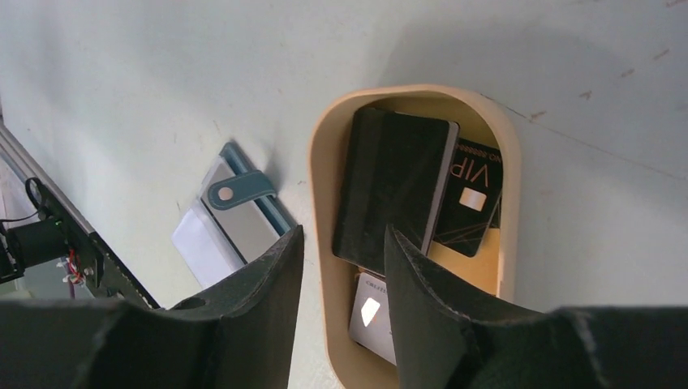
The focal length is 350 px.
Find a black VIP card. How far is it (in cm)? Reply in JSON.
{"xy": [471, 200], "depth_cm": 16.7}
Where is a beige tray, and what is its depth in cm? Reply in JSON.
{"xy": [364, 370], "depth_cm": 22.4}
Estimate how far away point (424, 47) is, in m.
0.18
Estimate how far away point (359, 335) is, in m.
0.23
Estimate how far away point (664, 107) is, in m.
0.14
